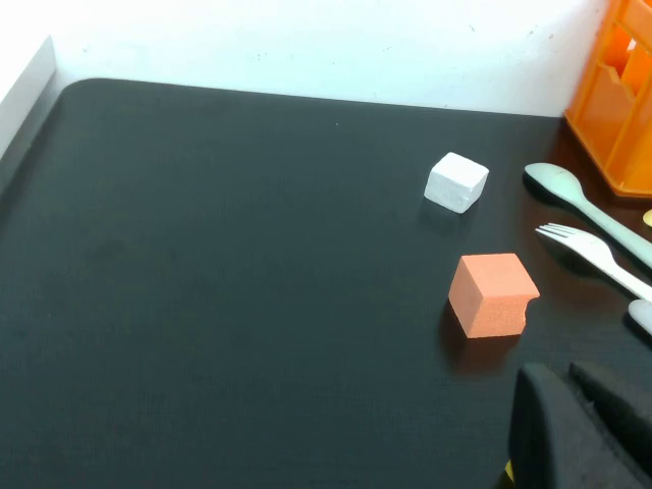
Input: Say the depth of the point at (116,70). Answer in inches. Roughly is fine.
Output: around 23 inches
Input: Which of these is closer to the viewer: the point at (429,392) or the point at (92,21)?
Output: the point at (429,392)
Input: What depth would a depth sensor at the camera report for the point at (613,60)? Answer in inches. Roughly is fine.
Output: around 22 inches
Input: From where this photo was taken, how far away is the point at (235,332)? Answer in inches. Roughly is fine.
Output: around 14 inches
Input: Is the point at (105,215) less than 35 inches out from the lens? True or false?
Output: true
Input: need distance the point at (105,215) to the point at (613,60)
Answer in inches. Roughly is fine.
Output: around 18 inches
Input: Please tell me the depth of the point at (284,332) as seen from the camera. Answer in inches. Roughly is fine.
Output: around 14 inches
